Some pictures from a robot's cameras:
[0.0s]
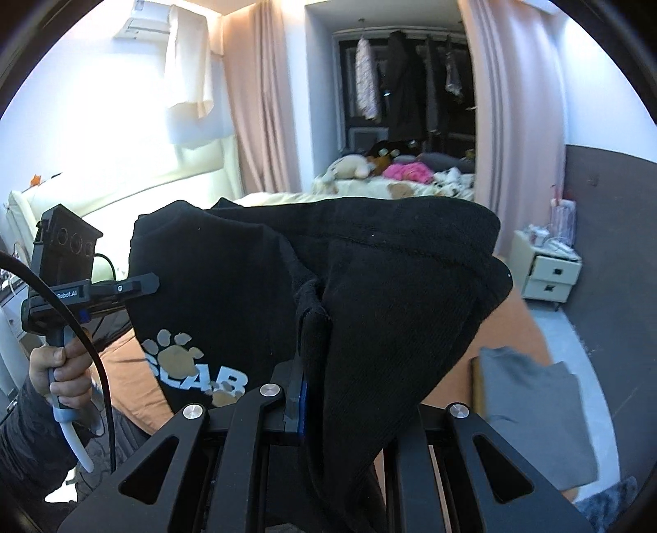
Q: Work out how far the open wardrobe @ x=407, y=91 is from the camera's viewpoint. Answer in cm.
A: 156.2 cm
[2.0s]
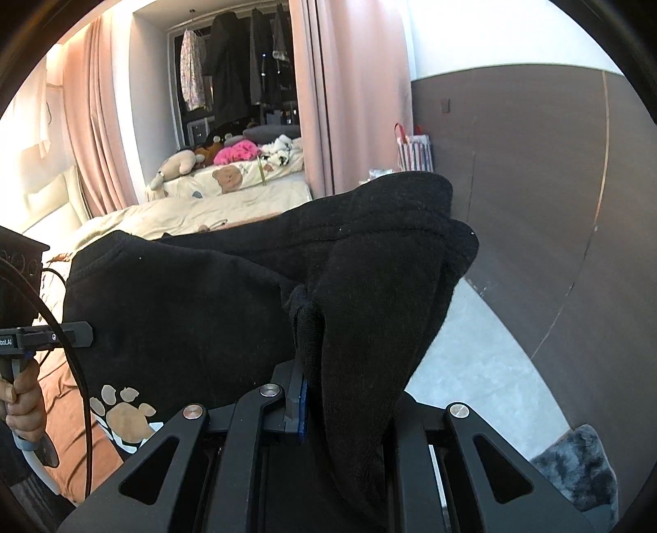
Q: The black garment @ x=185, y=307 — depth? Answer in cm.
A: 17.5 cm
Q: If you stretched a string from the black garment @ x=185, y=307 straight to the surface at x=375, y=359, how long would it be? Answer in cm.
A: 15.7 cm
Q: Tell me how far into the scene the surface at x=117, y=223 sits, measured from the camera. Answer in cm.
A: 97.2 cm
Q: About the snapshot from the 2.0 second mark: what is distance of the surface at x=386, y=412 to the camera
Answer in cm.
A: 6.6 cm
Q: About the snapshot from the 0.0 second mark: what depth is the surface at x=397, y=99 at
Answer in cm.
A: 154.3 cm
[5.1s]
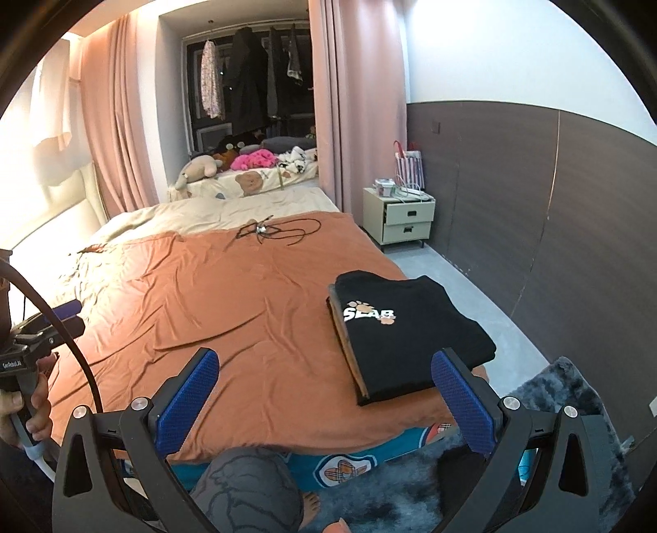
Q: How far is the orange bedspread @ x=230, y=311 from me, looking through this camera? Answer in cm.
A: 67.2 cm
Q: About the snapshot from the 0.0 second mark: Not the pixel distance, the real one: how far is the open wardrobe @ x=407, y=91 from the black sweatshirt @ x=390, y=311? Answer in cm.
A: 215.5 cm
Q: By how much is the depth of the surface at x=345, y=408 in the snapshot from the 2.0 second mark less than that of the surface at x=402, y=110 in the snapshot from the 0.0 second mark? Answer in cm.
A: 151.6 cm
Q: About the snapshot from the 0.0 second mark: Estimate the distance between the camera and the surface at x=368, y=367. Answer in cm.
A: 7.5 cm
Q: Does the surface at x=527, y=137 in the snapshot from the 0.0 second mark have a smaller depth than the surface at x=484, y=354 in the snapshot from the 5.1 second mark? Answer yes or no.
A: no
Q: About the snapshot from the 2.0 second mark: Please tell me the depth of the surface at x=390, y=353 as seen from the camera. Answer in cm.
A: 7.0 cm
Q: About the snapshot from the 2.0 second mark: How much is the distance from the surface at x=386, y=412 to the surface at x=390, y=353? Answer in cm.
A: 1.7 cm
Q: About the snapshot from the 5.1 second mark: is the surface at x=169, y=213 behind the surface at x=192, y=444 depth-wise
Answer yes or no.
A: yes
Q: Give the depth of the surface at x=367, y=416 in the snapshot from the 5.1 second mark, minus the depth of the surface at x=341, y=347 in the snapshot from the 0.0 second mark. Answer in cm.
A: 34.2 cm
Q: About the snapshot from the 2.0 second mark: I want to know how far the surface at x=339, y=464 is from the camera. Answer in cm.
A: 7.0 cm
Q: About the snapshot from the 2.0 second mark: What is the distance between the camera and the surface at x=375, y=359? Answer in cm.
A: 7.1 cm
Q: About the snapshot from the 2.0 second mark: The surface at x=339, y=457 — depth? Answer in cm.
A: 6.9 cm
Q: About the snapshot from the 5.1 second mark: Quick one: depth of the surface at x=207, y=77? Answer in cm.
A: 123.9 cm
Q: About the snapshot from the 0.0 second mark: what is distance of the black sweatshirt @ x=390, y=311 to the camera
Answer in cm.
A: 7.6 cm
